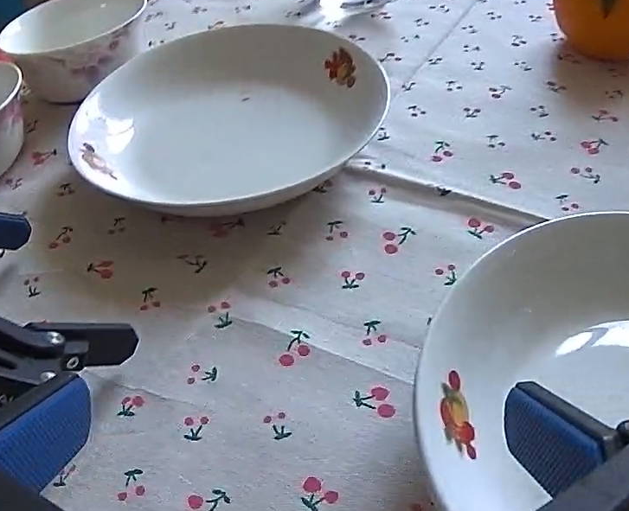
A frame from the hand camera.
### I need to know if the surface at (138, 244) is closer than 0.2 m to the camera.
No

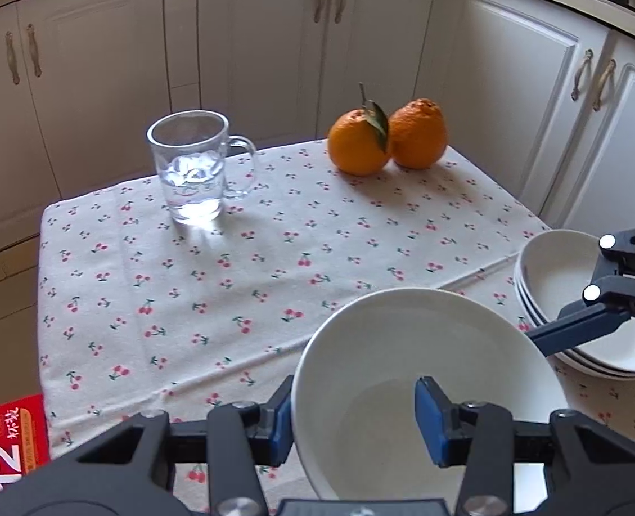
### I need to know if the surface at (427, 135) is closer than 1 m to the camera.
Yes

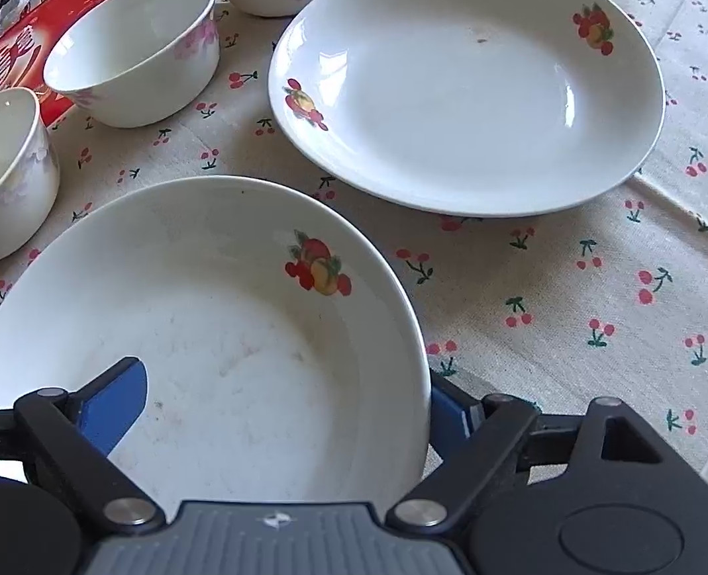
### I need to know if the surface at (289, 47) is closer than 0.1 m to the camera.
No

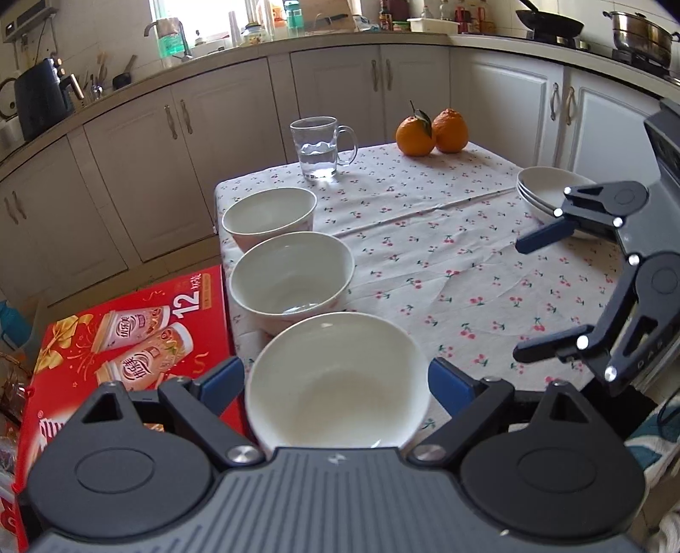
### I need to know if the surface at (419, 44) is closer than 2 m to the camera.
Yes

